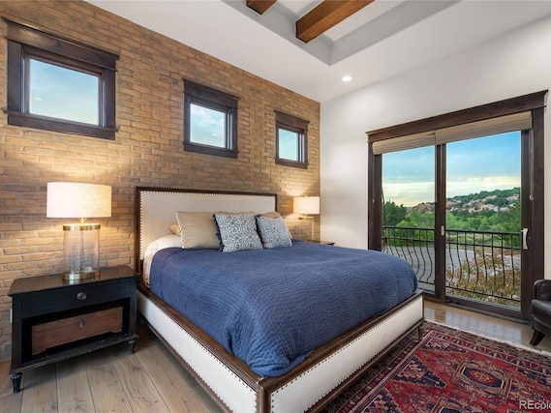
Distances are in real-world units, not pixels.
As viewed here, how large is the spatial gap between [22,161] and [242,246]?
1992 millimetres

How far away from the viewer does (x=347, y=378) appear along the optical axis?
162 centimetres

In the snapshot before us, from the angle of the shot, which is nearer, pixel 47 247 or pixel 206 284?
pixel 206 284

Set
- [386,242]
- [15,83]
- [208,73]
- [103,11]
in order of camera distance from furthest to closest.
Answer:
[386,242]
[208,73]
[103,11]
[15,83]

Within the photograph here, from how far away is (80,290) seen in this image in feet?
6.53

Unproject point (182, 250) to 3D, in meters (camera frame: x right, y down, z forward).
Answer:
(-0.88, 0.41, 2.48)

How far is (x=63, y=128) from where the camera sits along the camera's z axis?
2354mm

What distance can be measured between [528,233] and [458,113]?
1.56 m

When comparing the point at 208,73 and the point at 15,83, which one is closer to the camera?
the point at 15,83

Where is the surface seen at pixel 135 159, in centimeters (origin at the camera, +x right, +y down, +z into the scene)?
(-149, -50, 278)

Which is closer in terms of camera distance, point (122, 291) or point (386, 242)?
point (122, 291)

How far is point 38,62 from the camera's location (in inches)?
90.7

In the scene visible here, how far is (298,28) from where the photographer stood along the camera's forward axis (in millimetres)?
3098

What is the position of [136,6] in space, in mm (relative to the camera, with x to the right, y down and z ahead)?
(-1359, -1951, 2549)

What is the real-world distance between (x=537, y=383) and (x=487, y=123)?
8.42ft

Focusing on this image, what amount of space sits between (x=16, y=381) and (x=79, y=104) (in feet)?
7.46

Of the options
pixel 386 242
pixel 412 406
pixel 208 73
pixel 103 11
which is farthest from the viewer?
pixel 386 242

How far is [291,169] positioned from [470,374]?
11.0 feet

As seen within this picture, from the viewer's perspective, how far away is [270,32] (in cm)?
292

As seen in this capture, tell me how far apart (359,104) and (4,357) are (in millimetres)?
5069

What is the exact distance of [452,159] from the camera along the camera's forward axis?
3.43 meters

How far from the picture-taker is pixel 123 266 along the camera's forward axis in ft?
8.34

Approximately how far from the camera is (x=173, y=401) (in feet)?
5.40
